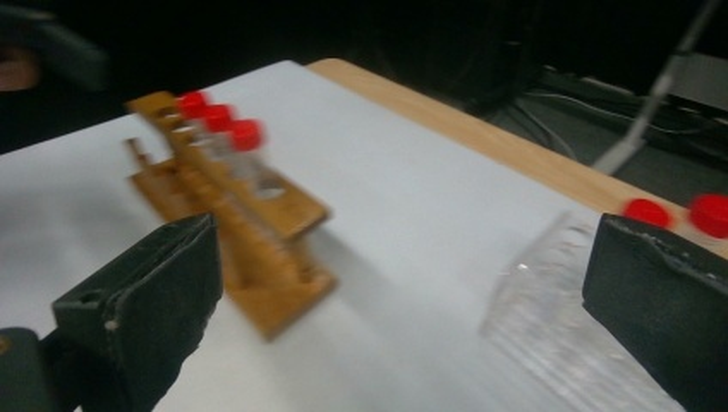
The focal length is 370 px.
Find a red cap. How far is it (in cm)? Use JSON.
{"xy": [708, 208], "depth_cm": 17.6}
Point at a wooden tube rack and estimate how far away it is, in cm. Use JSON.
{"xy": [277, 278], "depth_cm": 28.3}
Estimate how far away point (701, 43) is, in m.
1.25
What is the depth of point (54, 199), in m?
0.37
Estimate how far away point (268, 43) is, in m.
1.19
